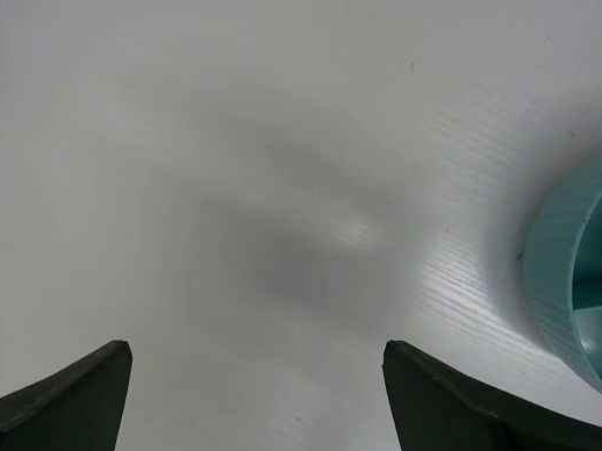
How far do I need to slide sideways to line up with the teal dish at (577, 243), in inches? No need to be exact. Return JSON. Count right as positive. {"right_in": 5}
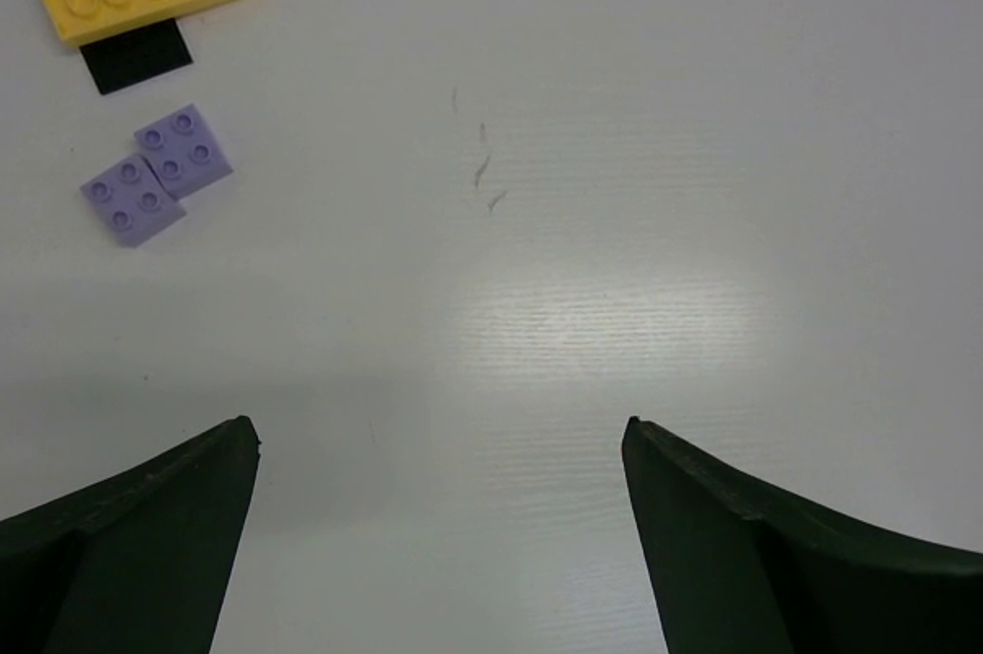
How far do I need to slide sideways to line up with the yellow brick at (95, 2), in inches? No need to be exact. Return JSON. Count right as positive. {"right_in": -6}
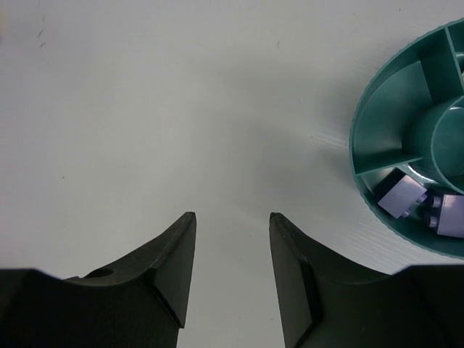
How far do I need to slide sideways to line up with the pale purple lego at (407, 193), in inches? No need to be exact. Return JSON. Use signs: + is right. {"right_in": 5}
